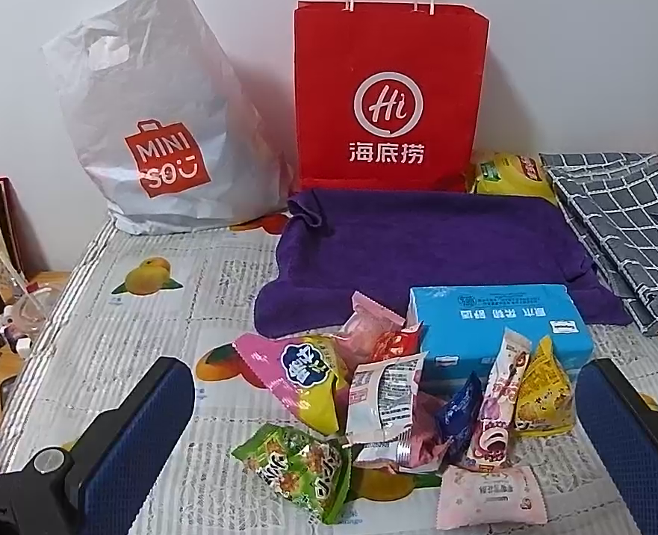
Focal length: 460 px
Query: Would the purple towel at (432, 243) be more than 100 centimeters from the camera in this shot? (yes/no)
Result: No
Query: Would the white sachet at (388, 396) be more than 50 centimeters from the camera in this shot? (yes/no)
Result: No
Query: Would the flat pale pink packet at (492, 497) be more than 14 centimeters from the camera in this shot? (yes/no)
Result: Yes
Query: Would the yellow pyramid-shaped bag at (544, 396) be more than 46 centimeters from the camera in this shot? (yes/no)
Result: No
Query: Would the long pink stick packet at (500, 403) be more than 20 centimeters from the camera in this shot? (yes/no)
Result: Yes
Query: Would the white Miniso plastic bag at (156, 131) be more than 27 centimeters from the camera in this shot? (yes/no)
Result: Yes
